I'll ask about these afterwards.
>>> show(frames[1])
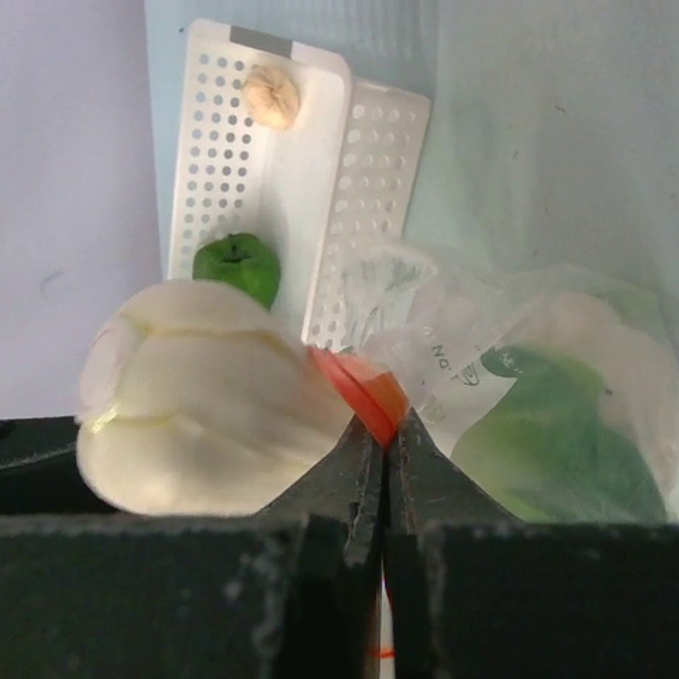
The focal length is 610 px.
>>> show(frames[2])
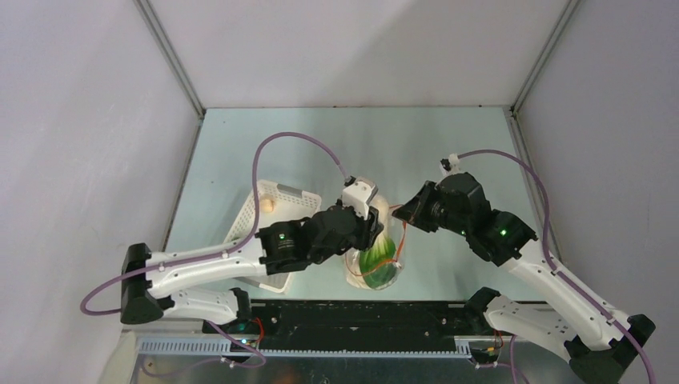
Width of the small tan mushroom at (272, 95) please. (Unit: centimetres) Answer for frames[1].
~4.7 centimetres
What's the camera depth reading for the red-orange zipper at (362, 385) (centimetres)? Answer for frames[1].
~13.2 centimetres
